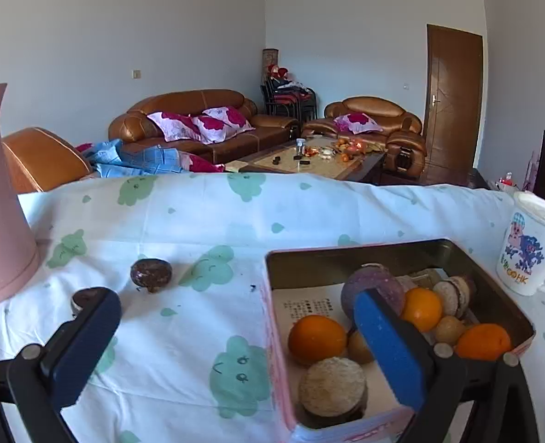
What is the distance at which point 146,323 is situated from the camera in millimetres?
204

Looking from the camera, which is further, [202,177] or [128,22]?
[128,22]

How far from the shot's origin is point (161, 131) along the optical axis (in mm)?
2211

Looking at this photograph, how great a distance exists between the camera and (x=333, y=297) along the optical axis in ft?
0.80

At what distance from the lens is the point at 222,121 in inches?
108.08

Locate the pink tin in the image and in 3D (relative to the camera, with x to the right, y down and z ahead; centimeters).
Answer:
(277, 356), at (0.5, 7.5, 14.4)

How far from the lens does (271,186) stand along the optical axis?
32.0cm

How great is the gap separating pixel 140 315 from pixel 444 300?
25.6cm

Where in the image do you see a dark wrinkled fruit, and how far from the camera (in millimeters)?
[150,274], 229 millimeters

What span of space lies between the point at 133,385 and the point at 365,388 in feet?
0.48

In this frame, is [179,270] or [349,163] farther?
[349,163]

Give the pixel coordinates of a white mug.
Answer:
[535, 246]

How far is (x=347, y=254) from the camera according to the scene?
0.24 m

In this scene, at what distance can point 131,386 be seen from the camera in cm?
14.9

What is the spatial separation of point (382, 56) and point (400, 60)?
27.8cm

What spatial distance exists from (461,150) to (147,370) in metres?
4.59

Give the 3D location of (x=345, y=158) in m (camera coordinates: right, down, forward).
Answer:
(0.503, -0.418, 1.837)

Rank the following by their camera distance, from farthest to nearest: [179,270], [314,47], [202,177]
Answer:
[314,47] > [202,177] > [179,270]

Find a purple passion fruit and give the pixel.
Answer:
(372, 282)

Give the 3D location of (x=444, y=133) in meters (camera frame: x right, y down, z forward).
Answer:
(2.613, -1.254, 3.504)

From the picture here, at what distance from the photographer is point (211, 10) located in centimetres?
286.5

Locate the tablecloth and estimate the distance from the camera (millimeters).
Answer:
(176,379), 161 millimeters
